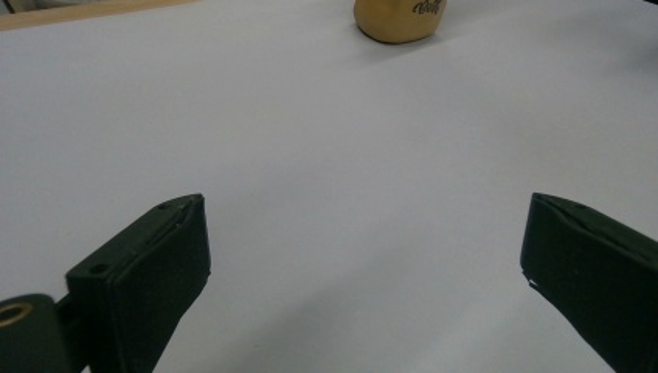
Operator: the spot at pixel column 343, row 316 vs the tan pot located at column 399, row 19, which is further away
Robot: the tan pot located at column 399, row 19
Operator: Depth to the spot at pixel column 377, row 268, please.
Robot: 157 millimetres
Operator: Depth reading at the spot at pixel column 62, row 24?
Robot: 294 millimetres
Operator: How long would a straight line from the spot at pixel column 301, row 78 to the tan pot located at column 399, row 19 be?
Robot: 107 millimetres
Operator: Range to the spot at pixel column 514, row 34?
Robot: 349 millimetres
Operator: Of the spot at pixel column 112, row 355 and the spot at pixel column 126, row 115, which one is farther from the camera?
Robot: the spot at pixel column 126, row 115
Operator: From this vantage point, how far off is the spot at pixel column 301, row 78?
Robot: 262 millimetres
